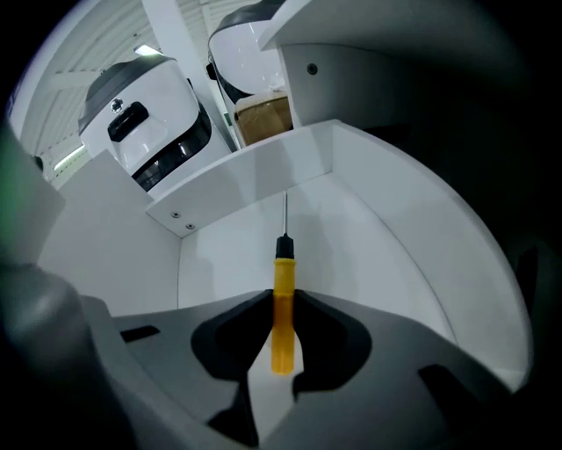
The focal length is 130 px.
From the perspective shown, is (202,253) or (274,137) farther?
(202,253)

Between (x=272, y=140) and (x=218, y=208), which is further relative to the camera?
(x=218, y=208)

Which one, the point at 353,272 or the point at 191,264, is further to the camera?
the point at 191,264

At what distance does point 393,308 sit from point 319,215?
135mm

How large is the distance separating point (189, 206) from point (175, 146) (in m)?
0.448

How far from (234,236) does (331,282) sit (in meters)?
0.136

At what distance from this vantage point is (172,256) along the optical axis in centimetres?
16.6

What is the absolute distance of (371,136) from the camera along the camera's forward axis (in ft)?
0.371

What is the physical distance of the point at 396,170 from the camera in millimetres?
98

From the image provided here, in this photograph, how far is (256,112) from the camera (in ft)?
0.697

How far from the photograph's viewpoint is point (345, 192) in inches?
7.09

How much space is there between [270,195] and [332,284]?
15.0cm

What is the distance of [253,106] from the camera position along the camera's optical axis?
0.661ft

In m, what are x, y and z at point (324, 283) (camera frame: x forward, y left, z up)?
(0.126, -0.041, -0.060)

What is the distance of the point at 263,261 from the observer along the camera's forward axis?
0.499ft

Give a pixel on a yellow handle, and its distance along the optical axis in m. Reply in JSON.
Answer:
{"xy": [283, 308], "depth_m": 0.099}

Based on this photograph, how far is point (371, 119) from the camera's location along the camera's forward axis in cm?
17.7

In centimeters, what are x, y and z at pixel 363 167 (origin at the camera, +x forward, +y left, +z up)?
(13.7, -9.5, 6.8)
